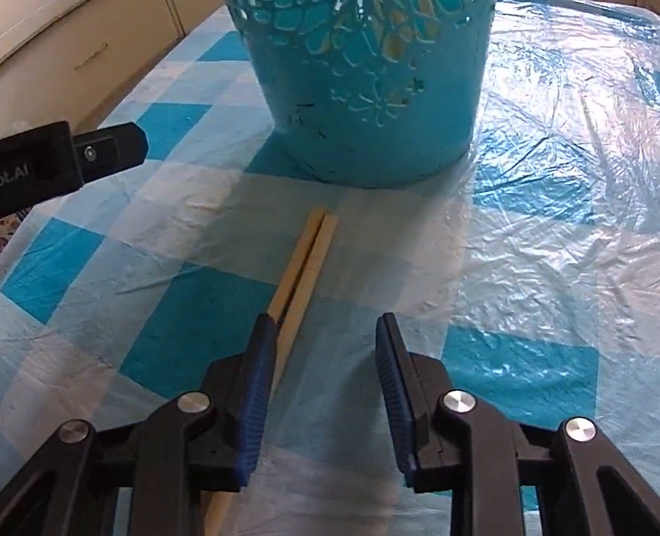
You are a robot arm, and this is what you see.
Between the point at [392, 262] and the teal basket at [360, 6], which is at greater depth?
the point at [392, 262]

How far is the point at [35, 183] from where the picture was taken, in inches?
3in

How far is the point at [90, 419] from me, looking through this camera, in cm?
13cm

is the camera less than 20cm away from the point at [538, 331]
yes

